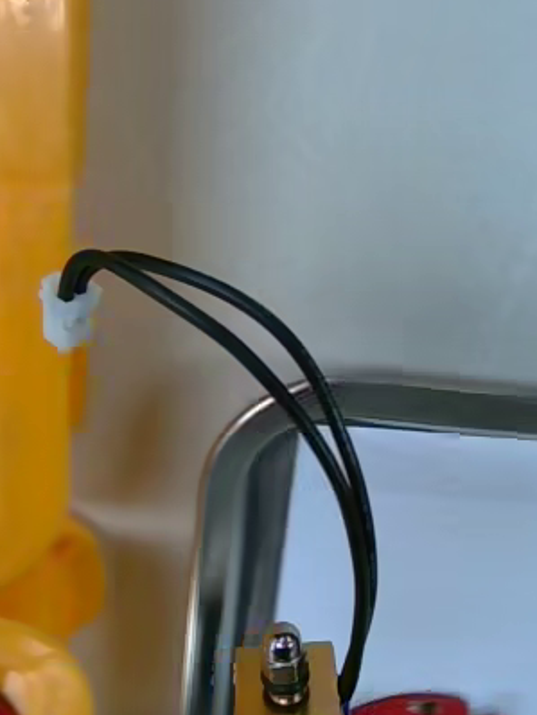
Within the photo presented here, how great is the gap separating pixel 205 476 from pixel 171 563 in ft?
0.190

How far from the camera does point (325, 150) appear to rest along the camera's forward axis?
205 millimetres

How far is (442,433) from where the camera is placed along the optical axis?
0.752 ft

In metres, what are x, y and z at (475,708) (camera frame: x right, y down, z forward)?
(0.081, 0.137, 0.262)

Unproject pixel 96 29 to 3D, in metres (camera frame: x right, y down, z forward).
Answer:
(-0.045, -0.086, 0.194)

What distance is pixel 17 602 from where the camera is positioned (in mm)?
177

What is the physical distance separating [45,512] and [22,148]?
0.251 ft

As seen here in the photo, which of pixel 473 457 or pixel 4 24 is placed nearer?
pixel 4 24

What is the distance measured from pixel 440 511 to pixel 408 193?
4.16 inches

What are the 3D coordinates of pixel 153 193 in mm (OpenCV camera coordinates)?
(-32, -46, 206)

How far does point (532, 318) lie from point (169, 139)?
4.82 inches

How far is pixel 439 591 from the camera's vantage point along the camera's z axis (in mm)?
246

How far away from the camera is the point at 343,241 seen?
0.695ft

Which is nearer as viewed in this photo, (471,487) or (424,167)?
(424,167)

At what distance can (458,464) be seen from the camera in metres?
0.232

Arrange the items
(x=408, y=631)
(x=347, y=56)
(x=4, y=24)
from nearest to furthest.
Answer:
(x=4, y=24), (x=347, y=56), (x=408, y=631)

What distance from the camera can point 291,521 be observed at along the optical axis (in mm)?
234

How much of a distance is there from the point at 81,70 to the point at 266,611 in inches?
7.12

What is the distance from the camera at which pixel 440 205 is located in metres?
0.210

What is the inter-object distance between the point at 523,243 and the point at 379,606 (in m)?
0.133

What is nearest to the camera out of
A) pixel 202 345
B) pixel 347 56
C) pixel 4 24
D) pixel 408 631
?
pixel 4 24

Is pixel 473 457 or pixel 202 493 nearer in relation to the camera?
pixel 202 493

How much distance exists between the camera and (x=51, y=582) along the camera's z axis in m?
0.204
